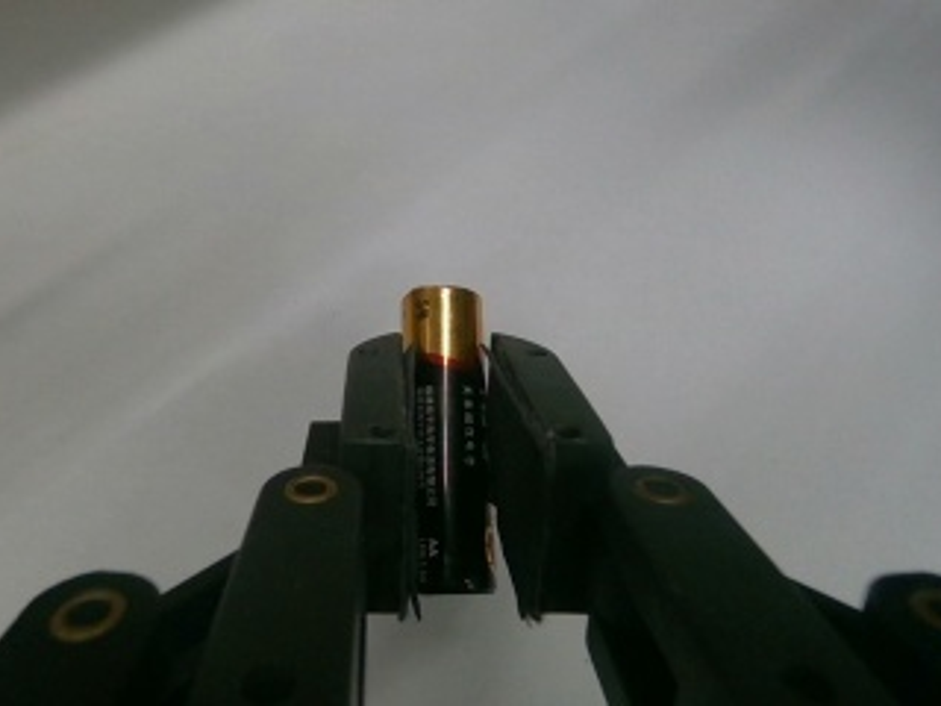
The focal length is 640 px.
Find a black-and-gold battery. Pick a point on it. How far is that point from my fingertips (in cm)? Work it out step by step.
Where the fingertips would meet: at (437, 389), depth ≈ 11.2 cm
Black-and-gold battery: at (442, 310), depth ≈ 10.3 cm
Forward = object depth − fingertip depth = 10.3 − 11.2 = -0.9 cm
Right of the fingertips ≈ 0.0 cm
Down from the fingertips ≈ -1.3 cm
Distance = √(forward² + right² + down²) = √((-0.9)² + 0.0² + (-1.3)²) = 1.6 cm
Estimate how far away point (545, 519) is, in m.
0.074
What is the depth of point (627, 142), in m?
0.167
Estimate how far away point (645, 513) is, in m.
0.066
